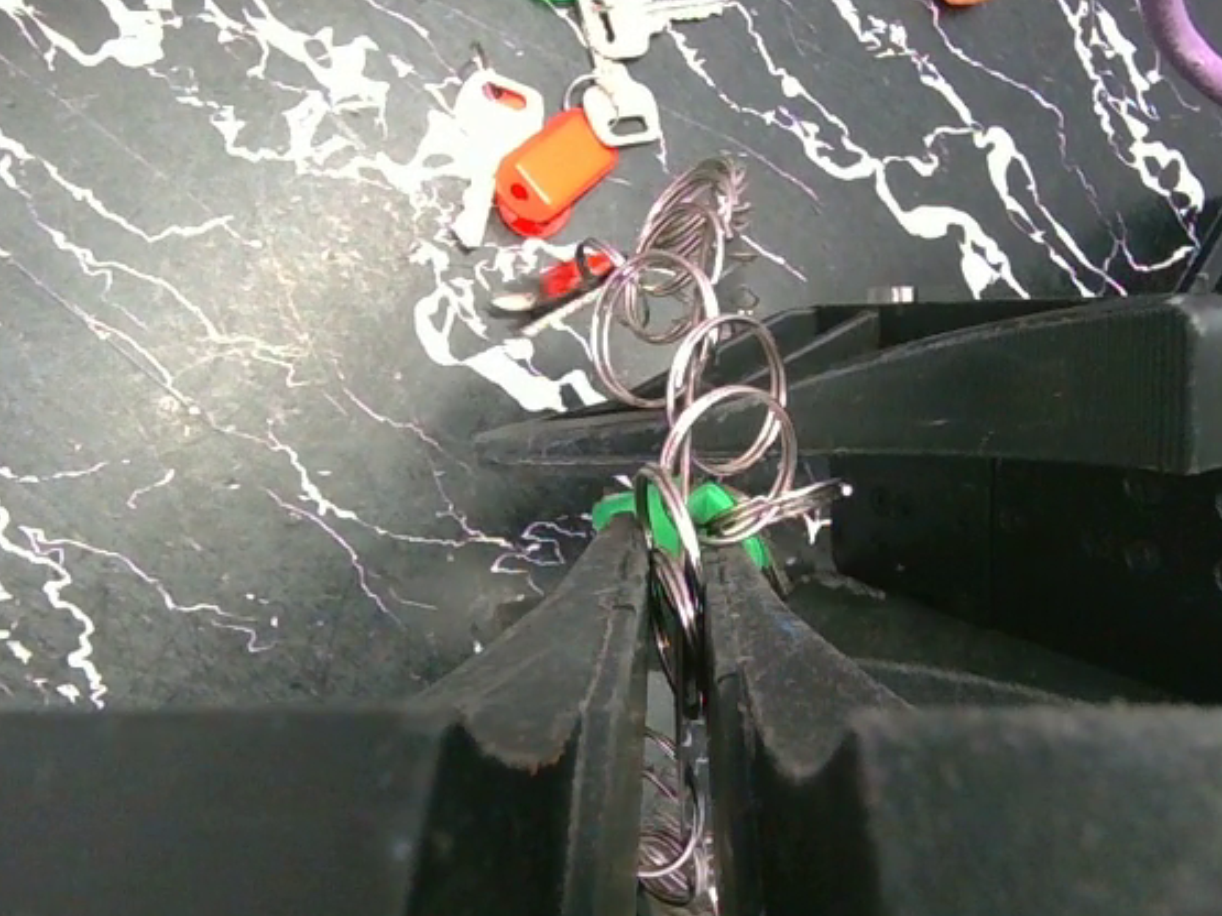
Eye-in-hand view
Question: Assuming they are the same real size, which would fill more of this camera's frame, the green key seen at x=710, y=503 or the red-headed key seen at x=553, y=168?
Answer: the green key

Question: If someone wrongly assumed the green key seen at x=710, y=503 and the red-headed key seen at x=553, y=168 were equally far from the camera, would they underestimate or overestimate how big the green key seen at x=710, y=503 is compared with the red-headed key seen at x=553, y=168?
Answer: overestimate

